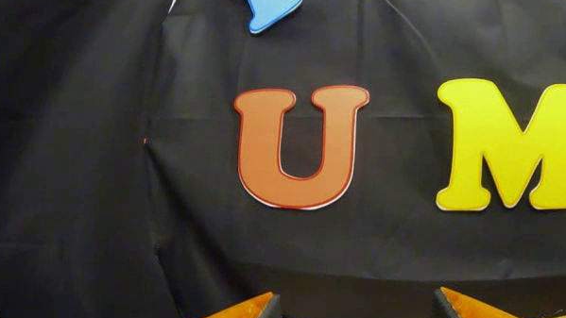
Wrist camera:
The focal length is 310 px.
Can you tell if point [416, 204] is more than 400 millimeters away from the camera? Yes
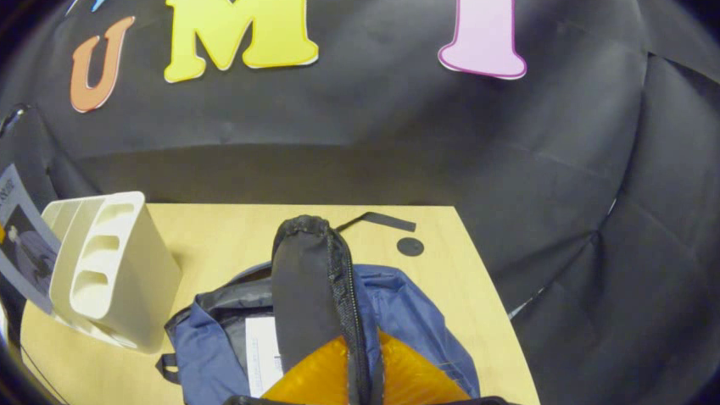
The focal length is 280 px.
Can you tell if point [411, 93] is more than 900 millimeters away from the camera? No
